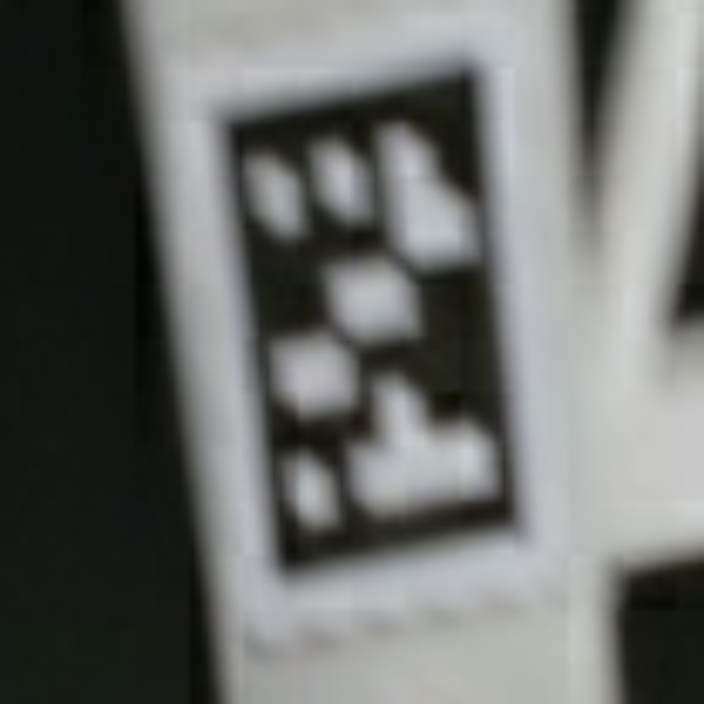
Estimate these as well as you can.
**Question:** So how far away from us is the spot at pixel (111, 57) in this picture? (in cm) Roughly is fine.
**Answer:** 11 centimeters.

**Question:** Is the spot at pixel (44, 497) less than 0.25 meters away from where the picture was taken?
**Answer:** Yes.

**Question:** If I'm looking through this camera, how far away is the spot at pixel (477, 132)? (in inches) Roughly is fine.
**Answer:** 3 inches.

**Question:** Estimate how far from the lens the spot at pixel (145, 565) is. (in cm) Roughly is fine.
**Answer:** 12 centimeters.

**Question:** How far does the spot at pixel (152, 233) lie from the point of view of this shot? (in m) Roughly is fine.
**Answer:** 0.11 meters.

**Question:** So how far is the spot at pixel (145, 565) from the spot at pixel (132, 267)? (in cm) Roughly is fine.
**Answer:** 2 centimeters.

